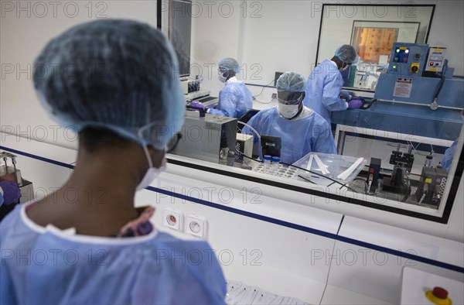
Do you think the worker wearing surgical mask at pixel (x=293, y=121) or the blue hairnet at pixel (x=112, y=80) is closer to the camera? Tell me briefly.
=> Looks like the blue hairnet.
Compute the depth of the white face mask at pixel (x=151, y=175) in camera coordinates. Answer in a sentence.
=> The white face mask at pixel (x=151, y=175) sits about 97.0 centimetres away.
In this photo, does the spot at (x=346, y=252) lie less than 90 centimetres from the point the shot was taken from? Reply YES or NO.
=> NO.
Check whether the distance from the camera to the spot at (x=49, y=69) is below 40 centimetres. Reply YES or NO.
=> NO.
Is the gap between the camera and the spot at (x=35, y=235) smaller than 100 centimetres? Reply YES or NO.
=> YES.
